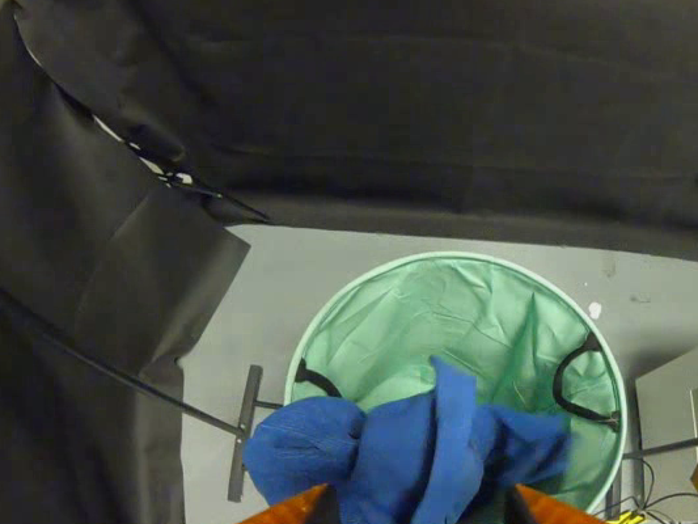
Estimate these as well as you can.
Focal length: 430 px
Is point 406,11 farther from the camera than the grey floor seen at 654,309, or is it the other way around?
The farther one is the grey floor seen at 654,309.
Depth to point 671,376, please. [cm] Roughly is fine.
Somewhere near 55 cm.
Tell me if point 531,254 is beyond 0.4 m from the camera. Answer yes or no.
Yes.
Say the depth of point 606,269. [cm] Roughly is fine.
Roughly 95 cm from the viewpoint.
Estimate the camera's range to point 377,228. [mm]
Approximately 1028 mm.
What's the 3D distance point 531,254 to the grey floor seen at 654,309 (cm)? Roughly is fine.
approx 38 cm
